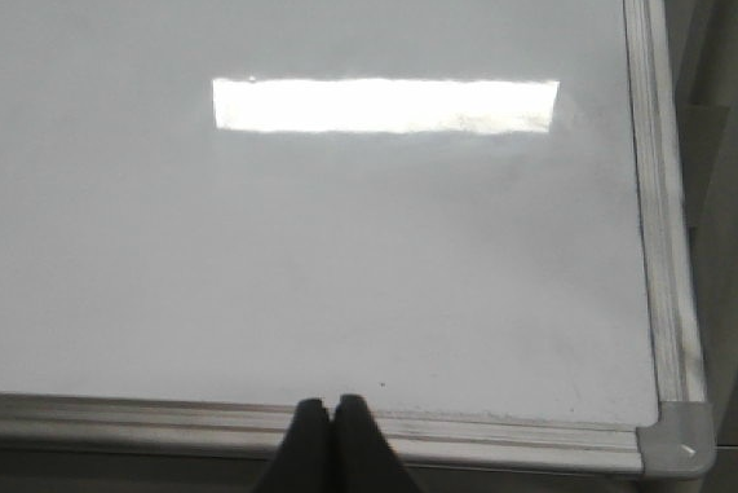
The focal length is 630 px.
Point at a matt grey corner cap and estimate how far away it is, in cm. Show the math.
Pixel: (677, 445)
Endpoints: (639, 439), (714, 439)
Apparent size = 714 − 639 = 75 px
Real size ≈ 3.1 cm
Distance = focal length × real size / apparent size = 630 × 3.1 / 75 = 26.0 cm
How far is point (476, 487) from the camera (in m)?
0.277
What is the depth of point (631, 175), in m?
0.296
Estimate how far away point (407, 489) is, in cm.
8.1
